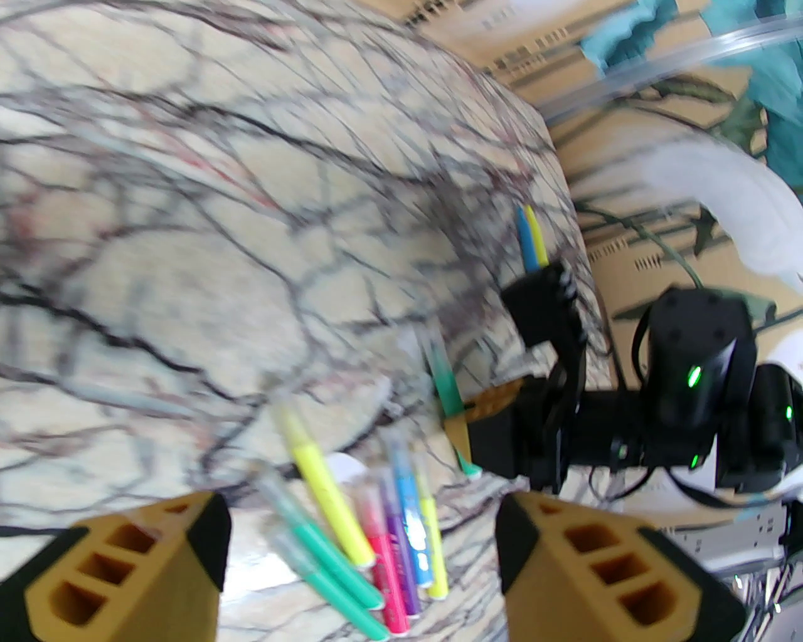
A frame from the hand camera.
From the gripper, is the yellow pen located at <302, 446> toward the right or left edge of the image?
Answer:
left
Please indicate whether the gripper jaws are to the right or left of the pen cap located at <366, 498> in the image.
Answer:
left
